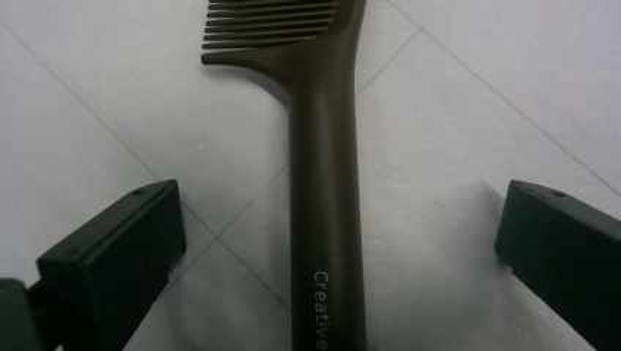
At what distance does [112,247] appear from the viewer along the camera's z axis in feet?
0.19

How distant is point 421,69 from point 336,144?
0.04 metres

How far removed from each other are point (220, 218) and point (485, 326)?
8.5 cm

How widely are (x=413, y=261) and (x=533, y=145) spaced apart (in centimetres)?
5.2

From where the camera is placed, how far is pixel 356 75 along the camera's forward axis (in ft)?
0.33

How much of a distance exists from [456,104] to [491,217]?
0.04 metres

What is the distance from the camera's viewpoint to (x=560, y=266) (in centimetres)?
6.6

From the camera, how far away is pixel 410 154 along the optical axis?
99mm

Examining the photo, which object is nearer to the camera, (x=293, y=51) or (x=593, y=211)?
(x=593, y=211)

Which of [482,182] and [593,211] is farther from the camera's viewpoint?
[482,182]

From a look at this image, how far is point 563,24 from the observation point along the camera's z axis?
103 mm

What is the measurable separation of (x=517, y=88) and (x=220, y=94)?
0.10 metres

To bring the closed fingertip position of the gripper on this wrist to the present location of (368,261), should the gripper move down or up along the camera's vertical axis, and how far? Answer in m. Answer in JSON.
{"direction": "down", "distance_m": 0.019}

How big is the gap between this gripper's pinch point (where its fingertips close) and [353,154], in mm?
32

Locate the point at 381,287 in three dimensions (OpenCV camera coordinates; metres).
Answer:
(0.021, 0.033, 0.094)

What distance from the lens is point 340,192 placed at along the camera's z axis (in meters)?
0.08

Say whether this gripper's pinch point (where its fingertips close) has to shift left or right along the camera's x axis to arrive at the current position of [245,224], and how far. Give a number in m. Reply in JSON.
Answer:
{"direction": "left", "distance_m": 0.028}

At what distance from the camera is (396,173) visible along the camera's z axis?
0.321 ft

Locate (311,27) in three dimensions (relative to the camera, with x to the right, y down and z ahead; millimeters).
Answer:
(0, -44, 93)

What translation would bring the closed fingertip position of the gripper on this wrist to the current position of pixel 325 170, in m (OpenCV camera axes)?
(-0.005, -0.008, -0.031)

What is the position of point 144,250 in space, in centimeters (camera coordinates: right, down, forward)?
(-3.5, 1.6, 6.7)

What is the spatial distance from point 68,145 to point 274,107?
66mm

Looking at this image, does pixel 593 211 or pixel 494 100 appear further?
pixel 494 100

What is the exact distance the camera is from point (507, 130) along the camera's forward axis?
99 millimetres

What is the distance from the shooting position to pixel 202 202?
0.320ft
